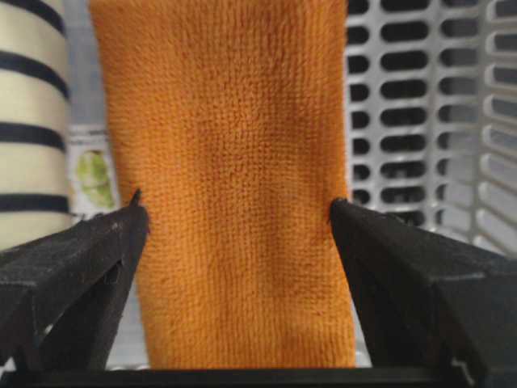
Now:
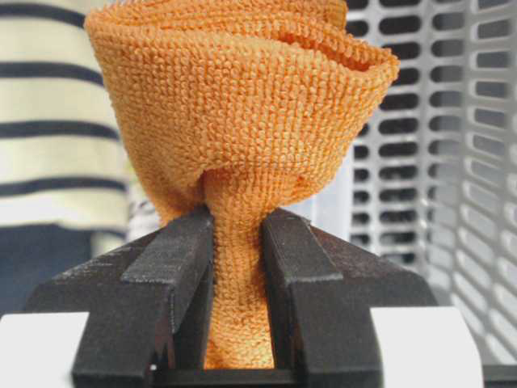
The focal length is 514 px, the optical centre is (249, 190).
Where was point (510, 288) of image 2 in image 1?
out of view
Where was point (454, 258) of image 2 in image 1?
hidden
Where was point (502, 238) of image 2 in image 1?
out of view
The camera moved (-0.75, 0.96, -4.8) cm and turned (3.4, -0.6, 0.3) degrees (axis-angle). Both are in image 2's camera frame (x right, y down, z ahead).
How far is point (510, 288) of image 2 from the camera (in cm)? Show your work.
Match in image 1: out of view, so can't triangulate
Depth by eye ~ 25.9 cm
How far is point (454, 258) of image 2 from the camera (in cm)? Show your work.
Match in image 1: hidden, so can't triangulate
Depth by eye ~ 31.2 cm
